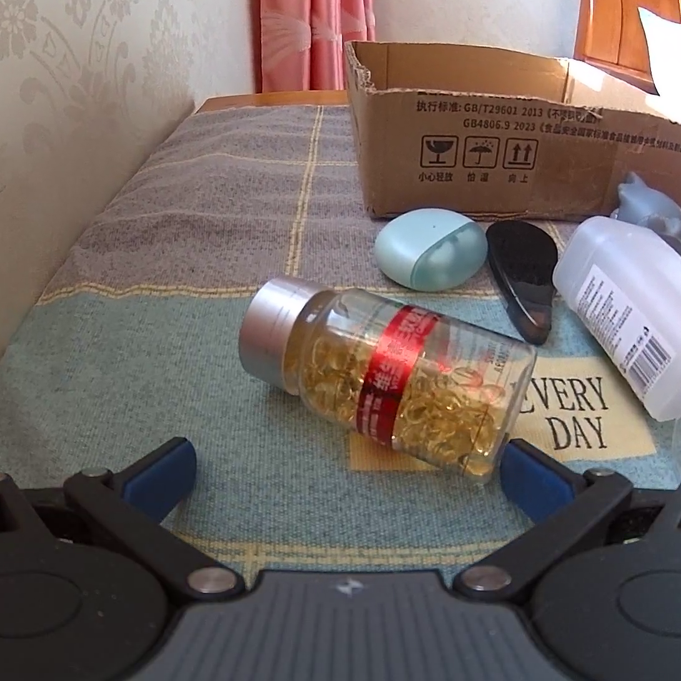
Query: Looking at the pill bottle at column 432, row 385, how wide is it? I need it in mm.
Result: 42 millimetres
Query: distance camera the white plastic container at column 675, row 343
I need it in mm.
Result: 135 millimetres
